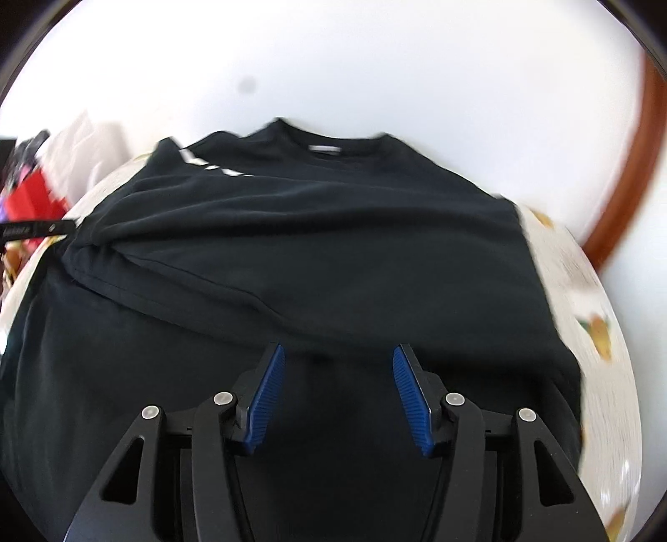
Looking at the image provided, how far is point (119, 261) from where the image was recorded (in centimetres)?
16.3

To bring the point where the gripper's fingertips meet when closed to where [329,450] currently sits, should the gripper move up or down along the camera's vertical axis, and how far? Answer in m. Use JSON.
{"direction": "down", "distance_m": 0.042}

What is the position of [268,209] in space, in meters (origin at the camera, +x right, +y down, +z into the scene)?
(-0.062, -0.065, 0.215)

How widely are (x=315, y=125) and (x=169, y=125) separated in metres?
0.294

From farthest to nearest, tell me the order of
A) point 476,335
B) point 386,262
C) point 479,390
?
point 386,262, point 476,335, point 479,390

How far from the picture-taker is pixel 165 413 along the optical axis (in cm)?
6.4

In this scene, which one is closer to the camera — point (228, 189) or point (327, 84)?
point (228, 189)

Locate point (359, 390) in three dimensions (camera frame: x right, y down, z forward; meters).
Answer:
(0.011, 0.056, 0.124)

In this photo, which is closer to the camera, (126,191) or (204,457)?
(204,457)

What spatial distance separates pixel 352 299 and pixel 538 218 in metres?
0.348

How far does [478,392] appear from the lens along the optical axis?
0.126 metres

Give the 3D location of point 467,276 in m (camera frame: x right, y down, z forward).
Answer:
(0.101, -0.005, 0.183)

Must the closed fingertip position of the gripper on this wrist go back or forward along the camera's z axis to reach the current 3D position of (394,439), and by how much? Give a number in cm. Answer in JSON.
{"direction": "back", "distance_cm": 2.2}

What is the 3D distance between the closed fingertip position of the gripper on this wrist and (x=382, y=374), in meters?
0.027

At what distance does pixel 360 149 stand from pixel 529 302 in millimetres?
275

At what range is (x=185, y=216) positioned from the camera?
20.0 centimetres

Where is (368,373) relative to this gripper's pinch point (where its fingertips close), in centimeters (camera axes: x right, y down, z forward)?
(1.5, 1.2, 0.1)

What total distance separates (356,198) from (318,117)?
0.192 m

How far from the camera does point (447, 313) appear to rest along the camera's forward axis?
159 millimetres

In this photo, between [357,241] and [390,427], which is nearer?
[390,427]

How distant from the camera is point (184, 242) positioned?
0.604 ft

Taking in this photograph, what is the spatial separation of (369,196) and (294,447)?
0.216 meters

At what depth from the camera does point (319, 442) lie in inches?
4.10

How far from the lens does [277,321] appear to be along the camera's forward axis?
0.148 metres

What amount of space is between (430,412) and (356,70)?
0.383m

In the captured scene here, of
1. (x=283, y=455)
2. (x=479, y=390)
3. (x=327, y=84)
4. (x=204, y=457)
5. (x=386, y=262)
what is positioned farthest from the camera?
(x=327, y=84)

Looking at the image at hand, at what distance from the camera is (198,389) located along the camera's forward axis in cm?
11.2
